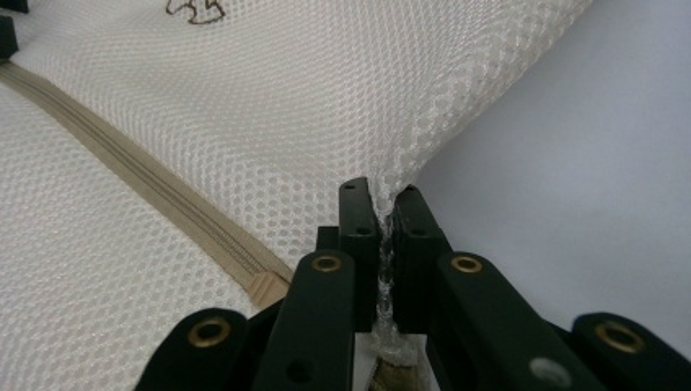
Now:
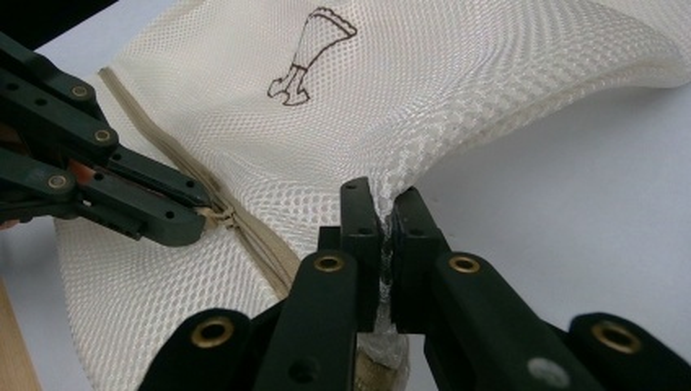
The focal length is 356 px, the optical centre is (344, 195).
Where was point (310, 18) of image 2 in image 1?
out of view
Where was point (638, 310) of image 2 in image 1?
[598, 190]
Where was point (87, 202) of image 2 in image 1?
moved
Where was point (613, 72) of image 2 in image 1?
out of view
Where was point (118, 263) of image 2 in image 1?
out of view
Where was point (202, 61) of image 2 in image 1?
out of view
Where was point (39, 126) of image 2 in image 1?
out of view
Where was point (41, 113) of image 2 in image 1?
out of view
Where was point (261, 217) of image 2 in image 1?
[124, 112]
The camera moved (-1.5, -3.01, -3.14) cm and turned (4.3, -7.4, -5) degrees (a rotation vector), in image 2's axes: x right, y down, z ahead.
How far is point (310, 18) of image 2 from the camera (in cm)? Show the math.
Match in image 1: out of view, so can't triangulate
Estimated depth ~ 24.7 cm
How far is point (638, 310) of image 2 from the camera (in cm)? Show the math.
Match in image 1: (598, 190)
Lens distortion: small
Without the rotation = (598, 190) rotated by (-4.3, 7.4, 5) degrees = (674, 245)
Parallax in y = 245 - 310 = -65 px
Pixels from centre = 245 - 195 = 50 px
Depth = (focal length * move down - pixels from centre * move ahead) / parallax = (356 * (-3.01) - 50 * (-3.14)) / (-65) = (-1071.56 - (-157)) / (-65) = -914.56 / (-65) = 14.1 cm
